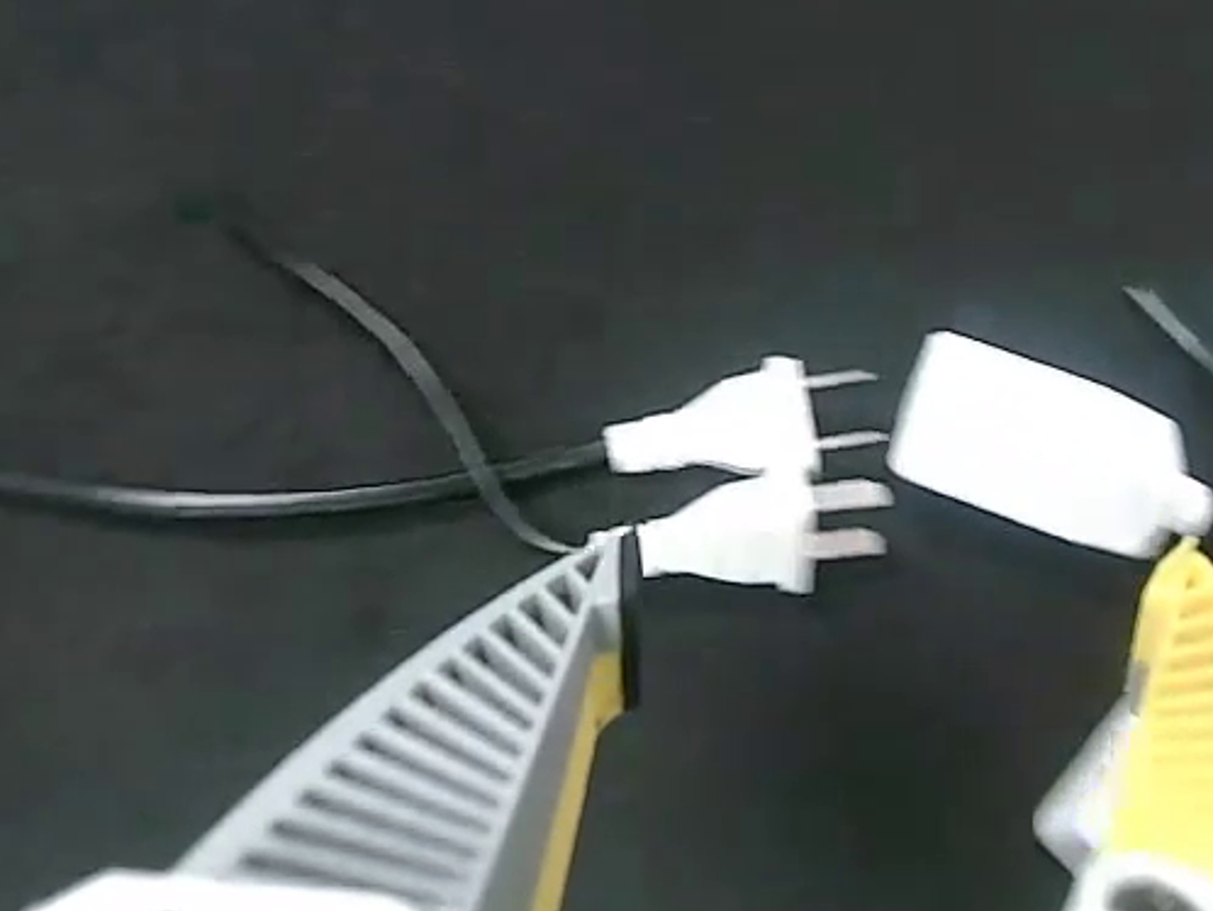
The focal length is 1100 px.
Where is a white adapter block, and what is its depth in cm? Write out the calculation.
Position in the image: (1036, 444)
Edge pixels: (1031, 530), (1087, 379)
Span in pixels = √((1087 - 1031)² + (530 - 379)²) = 161 px
Real span ≈ 3.2 cm
Distance from the camera = focal length · real span / span in pixels = 1100 · 3.2 / 161 = 21.9 cm
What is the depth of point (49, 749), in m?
0.19
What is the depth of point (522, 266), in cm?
24.0
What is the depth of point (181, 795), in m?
0.19
